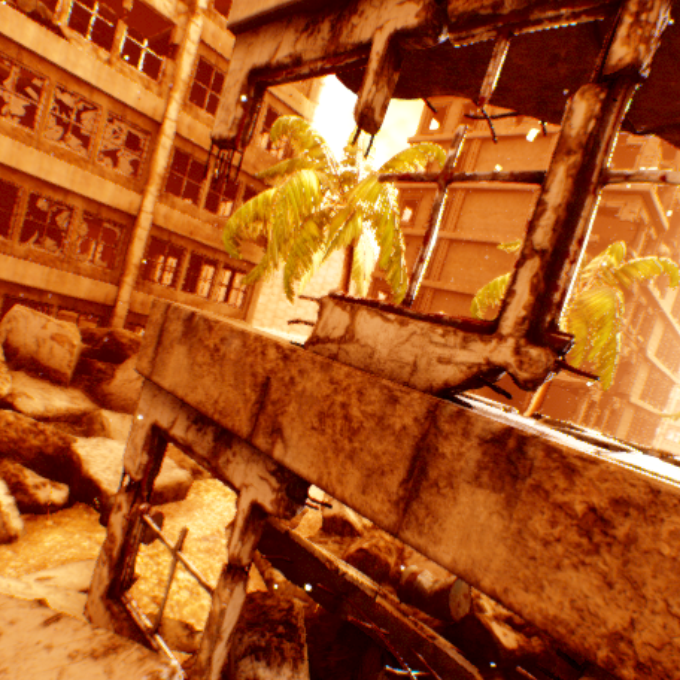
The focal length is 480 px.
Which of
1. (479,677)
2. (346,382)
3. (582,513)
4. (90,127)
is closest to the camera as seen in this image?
(582,513)

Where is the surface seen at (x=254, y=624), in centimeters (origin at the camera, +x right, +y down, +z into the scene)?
(-70, 234, 375)

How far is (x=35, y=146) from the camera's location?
1395 cm

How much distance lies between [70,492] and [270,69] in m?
7.78

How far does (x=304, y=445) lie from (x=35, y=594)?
397 centimetres

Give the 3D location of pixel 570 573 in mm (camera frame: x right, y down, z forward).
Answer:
(847, 861, 1656)

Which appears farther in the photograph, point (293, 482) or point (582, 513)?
point (293, 482)

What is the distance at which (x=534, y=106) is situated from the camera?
4.46 meters

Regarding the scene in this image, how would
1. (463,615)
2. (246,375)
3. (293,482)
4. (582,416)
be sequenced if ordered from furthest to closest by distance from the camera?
(582,416) > (463,615) > (246,375) > (293,482)

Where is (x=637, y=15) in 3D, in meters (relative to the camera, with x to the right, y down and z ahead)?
(1.23, -1.32, 2.05)

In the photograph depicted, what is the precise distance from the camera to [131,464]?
422cm

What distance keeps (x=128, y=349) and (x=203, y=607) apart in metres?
8.37

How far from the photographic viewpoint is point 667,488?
5.00 feet

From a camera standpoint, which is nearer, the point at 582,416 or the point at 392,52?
the point at 392,52

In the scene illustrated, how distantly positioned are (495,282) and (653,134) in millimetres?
14438

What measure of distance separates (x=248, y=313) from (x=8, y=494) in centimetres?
1295

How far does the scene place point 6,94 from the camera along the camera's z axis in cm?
1912

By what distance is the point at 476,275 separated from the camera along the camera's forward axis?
92.7ft

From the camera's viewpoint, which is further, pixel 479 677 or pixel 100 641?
pixel 479 677

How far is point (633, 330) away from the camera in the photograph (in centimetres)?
2787

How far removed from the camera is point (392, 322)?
8.42 ft

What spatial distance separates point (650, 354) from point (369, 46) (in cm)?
3485

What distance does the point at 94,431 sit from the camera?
34.0ft
